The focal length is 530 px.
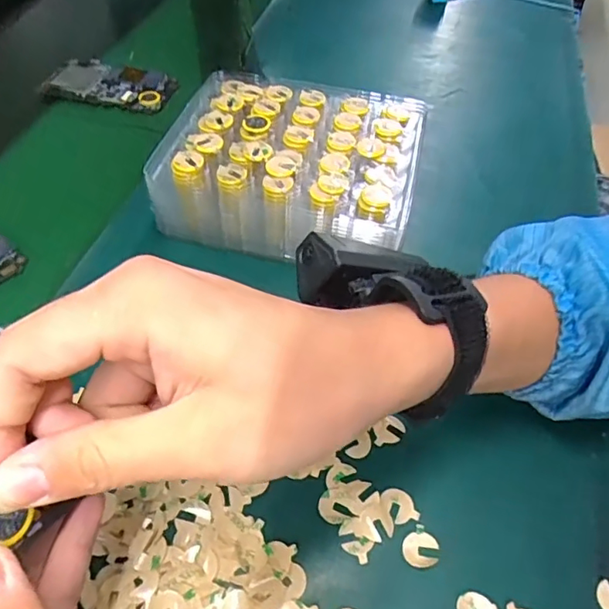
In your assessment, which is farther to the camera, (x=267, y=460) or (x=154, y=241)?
(x=154, y=241)

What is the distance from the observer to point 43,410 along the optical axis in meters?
0.183

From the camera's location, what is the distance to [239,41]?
430 mm

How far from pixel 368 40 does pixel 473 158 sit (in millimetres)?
227

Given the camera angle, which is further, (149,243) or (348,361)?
(149,243)

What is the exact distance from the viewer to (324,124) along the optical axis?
0.383 meters

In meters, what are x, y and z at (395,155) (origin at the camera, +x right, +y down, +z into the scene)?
(0.062, -0.102, 0.367)

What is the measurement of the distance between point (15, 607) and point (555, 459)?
0.260 meters

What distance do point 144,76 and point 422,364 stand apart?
43.9 cm

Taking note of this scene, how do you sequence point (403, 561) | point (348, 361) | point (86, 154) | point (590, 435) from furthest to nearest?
1. point (86, 154)
2. point (590, 435)
3. point (403, 561)
4. point (348, 361)

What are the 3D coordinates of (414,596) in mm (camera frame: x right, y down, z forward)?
(52, 137, 252)

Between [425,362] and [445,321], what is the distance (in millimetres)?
23

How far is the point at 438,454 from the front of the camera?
29.2cm

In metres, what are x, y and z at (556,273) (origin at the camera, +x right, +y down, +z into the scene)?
(0.120, -0.015, 0.253)

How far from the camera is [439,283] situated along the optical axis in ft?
0.718

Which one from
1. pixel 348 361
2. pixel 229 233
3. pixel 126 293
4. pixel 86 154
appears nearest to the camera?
pixel 126 293

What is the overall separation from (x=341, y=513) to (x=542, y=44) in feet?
1.990

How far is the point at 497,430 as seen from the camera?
0.979 feet

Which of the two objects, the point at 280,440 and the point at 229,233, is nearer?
the point at 280,440

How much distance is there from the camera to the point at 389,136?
375mm

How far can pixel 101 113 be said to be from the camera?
47.9 cm

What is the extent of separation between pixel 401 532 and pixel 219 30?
0.387 m

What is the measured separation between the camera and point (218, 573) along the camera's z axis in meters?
0.251
